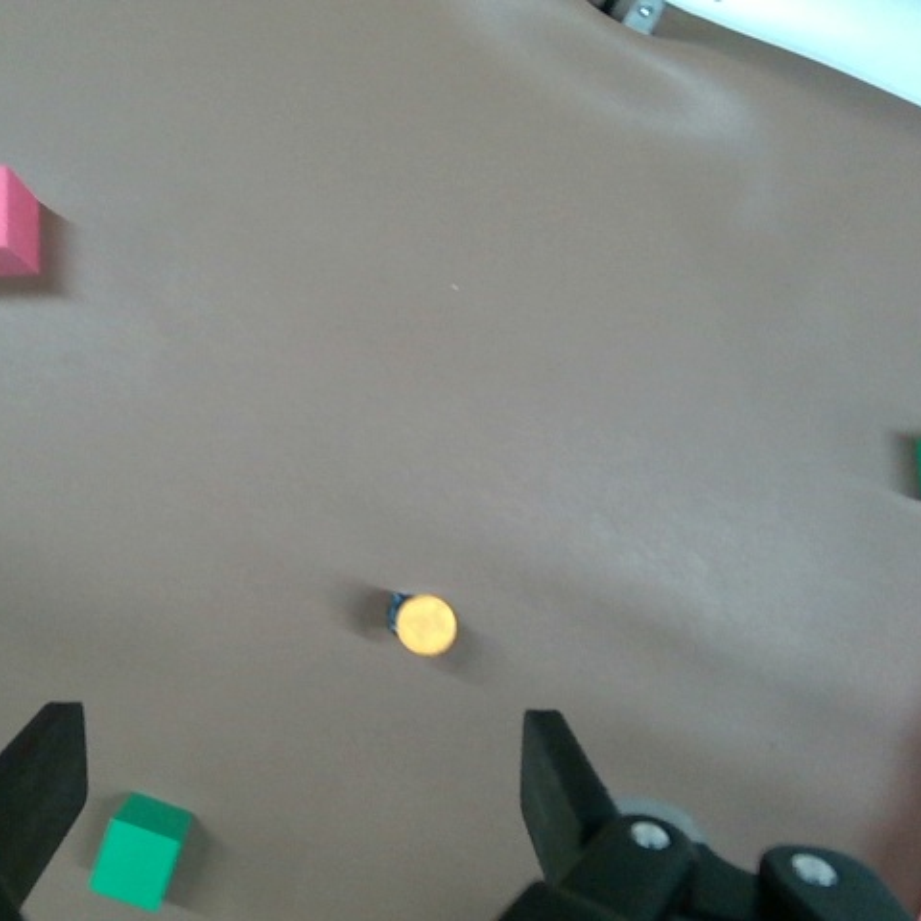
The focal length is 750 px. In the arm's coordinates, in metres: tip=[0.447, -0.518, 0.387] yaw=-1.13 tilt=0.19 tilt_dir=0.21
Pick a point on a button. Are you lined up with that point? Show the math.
Button: pixel (421, 622)
Going straight down, the gripper lands at: (316, 604)
Offset right in the picture ≈ 0.068 m
Offset up in the picture ≈ -0.008 m
Picture right, in the arm's axes = (cos(yaw), sin(yaw)) = (cos(-1.13), sin(-1.13)) = (0.427, -0.904)
Picture up, in the arm's axes = (-sin(yaw), cos(yaw)) = (0.904, 0.427)
Move = offset right * picture right + offset up * picture up = 0.068 * (0.427, -0.904) + (-0.008) * (0.904, 0.427) = (0.022, -0.065) m
Goal = tip + move = (0.447, -0.518) + (0.022, -0.065) = (0.469, -0.583) m
Length of the move = sqrt(0.022^2 + (-0.065)^2) = 0.069 m
Lined up (within 0.02 m)? 0.069 >= 0.02, so no
